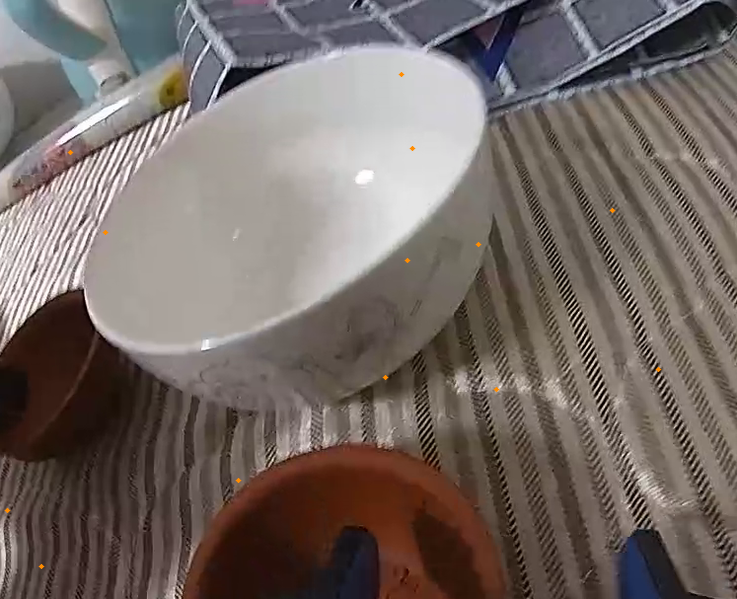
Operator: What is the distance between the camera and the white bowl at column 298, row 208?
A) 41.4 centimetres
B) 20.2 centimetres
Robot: B
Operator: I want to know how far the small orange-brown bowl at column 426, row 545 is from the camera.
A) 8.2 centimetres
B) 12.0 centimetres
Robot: B
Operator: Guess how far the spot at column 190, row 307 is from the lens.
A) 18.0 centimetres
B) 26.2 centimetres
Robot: A
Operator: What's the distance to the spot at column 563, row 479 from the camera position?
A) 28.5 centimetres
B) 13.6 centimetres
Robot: B
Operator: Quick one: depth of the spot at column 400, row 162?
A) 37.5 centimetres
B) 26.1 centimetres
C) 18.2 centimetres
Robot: C
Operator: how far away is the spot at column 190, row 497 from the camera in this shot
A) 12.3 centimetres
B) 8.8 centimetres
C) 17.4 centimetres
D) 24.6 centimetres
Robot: C
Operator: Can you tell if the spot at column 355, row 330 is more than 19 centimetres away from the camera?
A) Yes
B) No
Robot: B
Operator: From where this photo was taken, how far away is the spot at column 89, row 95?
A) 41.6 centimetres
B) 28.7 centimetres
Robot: A
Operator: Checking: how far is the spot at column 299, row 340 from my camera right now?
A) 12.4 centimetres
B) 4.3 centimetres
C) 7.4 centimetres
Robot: A
